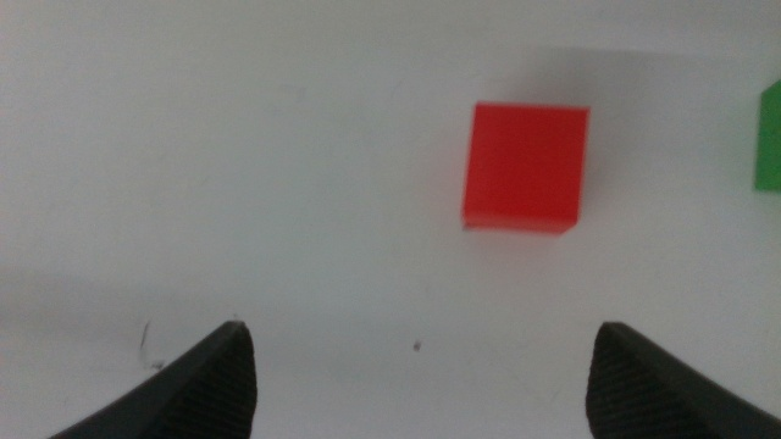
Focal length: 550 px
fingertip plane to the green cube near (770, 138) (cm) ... 16.3
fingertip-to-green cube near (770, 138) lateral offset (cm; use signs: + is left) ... -17.5
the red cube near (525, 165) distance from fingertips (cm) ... 14.6
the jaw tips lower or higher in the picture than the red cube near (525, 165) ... lower
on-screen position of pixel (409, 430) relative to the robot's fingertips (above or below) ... below
